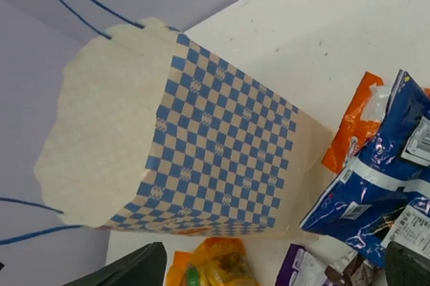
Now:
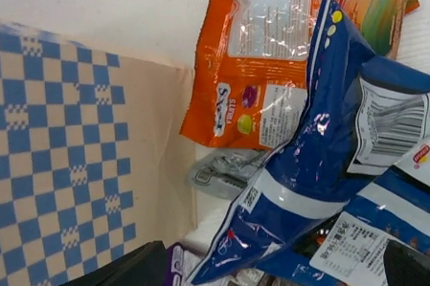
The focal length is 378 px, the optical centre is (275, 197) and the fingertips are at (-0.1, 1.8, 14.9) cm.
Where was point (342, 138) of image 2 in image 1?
[400, 137]
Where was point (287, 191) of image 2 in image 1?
[368, 168]
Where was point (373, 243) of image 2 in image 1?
[427, 231]
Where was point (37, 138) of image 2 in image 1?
[251, 127]
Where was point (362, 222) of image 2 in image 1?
[420, 212]
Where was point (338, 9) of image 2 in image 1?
[408, 76]
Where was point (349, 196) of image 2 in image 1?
[403, 176]
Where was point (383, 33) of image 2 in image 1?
out of view
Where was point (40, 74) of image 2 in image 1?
[262, 101]
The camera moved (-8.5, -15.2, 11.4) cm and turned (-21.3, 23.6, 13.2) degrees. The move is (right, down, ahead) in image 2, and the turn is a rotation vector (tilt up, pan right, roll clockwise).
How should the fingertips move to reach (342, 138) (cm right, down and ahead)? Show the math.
Same point in image 1: (400, 137)
Lens distortion: small
Corrected for the turn = (400, 137) rotated by (21.3, -23.6, -13.2) degrees = (209, -31)
Disparity in y = -31 − 138 = -169 px
Pixels from centre = -31 − 197 = -228 px
Depth = (focal length × move down − pixels from centre × move ahead) ÷ disparity = (378 × (-15.2) − (-228) × 11.4) ÷ (-169) = (-5745.6 − (-2599.2)) ÷ (-169) = -3146.4 ÷ (-169) = 18.6 cm
Right of the camera = (x − centre x) × depth ÷ focal length = (342 − 275) × 18.6 ÷ 378 = 3.3 cm
Down from the camera = (y − centre y) × depth ÷ focal length = (138 − 197) × 18.6 ÷ 378 = -2.9 cm
Offset = (right, down, depth) − fingertips = (3.3, -2.9, 18.6) − (-0.1, 1.8, 14.9) = (3.4, -4.7, 3.7) cm
Between the fingers? no
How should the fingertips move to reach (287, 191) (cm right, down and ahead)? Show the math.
Same point in image 1: (368, 168)
Lens distortion: small
Corrected for the turn = (368, 168) rotated by (21.3, -23.6, -13.2) degrees = (183, 11)
Disparity in y = 11 − 191 = -180 px
Pixels from centre = 11 − 197 = -186 px
Depth = (focal length × move down − pixels from centre × move ahead) ÷ disparity = (378 × (-15.2) − (-186) × 11.4) ÷ (-180) = (-5745.6 − (-2120.4)) ÷ (-180) = -3625.2 ÷ (-180) = 20.1 cm
Right of the camera = (x − centre x) × depth ÷ focal length = (287 − 275) × 20.1 ÷ 378 = 0.6 cm
Down from the camera = (y − centre y) × depth ÷ focal length = (191 − 197) × 20.1 ÷ 378 = -0.3 cm
Offset = (right, down, depth) − fingertips = (0.6, -0.3, 20.1) − (-0.1, 1.8, 14.9) = (0.7, -2.1, 5.2) cm
Between the fingers? no
